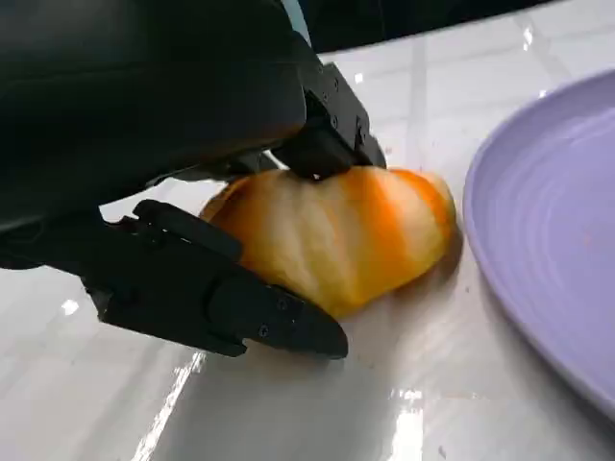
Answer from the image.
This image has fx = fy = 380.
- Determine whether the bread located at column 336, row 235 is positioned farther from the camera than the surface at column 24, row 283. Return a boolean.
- false
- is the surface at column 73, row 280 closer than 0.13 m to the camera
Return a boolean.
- false
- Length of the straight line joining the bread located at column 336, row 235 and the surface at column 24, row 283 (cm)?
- It's about 22.2 cm.
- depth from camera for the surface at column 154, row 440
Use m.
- Approximately 0.133 m.
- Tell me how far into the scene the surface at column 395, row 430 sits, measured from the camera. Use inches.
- It's roughly 4.4 in from the lens.
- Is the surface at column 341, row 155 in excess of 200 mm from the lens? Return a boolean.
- false
